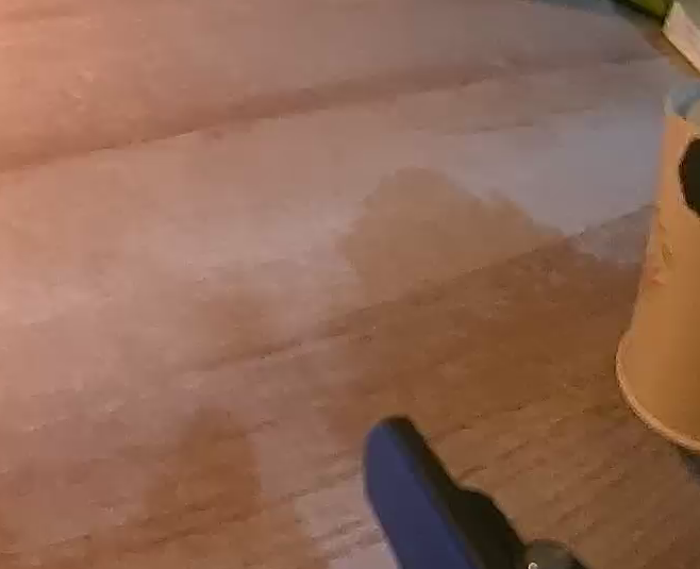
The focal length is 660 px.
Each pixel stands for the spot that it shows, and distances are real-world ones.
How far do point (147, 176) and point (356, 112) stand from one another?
0.315 feet

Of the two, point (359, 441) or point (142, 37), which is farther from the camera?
point (142, 37)

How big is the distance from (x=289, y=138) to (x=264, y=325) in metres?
0.090

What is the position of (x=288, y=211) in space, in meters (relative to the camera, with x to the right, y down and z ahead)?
(-0.021, -0.025, 0.221)

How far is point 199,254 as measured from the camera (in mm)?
200

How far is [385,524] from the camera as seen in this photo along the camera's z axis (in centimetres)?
11.1

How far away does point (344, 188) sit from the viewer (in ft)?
0.770

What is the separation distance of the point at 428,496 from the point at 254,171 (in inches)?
6.24

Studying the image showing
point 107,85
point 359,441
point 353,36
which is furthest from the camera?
point 353,36

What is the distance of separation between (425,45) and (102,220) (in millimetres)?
199

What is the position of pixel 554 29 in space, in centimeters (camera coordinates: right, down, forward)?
(13.6, -15.2, 37.3)

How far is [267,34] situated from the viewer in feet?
0.976

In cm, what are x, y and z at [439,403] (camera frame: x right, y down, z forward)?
(2.7, 3.4, 18.6)

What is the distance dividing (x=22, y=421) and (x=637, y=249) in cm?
23.4

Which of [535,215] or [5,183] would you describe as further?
[535,215]

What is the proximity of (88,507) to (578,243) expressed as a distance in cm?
19.6

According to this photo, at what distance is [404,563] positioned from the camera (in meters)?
0.103

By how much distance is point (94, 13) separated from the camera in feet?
0.935

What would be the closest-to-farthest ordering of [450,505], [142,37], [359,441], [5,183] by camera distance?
1. [450,505]
2. [359,441]
3. [5,183]
4. [142,37]

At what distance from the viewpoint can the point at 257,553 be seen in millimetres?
145

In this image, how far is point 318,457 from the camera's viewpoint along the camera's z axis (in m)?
0.166

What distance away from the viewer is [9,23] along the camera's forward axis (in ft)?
0.876

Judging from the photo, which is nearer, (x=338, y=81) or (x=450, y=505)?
(x=450, y=505)
